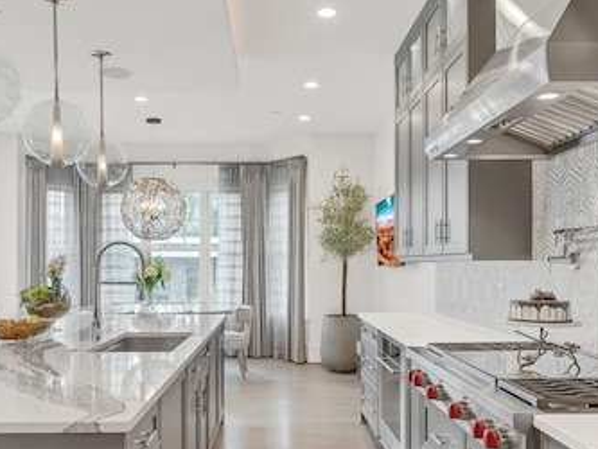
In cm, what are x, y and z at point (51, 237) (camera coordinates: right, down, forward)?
(-344, 19, 802)

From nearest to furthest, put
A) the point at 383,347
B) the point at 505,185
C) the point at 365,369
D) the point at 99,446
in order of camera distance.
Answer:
the point at 99,446 < the point at 505,185 < the point at 383,347 < the point at 365,369

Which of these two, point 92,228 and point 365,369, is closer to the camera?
point 365,369

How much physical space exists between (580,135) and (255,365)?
5.59 metres

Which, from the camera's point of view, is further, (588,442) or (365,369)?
(365,369)

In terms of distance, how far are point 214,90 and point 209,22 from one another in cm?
166

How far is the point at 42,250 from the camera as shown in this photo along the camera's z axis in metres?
7.82

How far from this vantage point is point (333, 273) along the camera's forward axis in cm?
752

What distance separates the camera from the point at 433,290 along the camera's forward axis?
4.88m

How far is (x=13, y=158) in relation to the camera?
7.41m

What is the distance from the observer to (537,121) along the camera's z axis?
2.54 metres

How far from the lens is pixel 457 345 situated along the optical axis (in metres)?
2.86

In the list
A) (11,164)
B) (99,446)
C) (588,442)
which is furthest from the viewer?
(11,164)

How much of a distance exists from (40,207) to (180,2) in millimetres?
5466

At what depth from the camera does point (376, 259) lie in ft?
24.6

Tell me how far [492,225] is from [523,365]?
1037mm

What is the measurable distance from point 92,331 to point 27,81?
2458 millimetres

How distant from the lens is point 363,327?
4565 millimetres

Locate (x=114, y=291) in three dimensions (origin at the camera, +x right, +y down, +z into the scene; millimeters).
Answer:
(-2727, 999, 8499)

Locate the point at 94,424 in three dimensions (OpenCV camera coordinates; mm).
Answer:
(-523, 512, 1450)

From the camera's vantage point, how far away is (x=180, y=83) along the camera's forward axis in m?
4.89

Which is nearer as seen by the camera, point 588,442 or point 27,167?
point 588,442

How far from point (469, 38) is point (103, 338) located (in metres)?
2.40
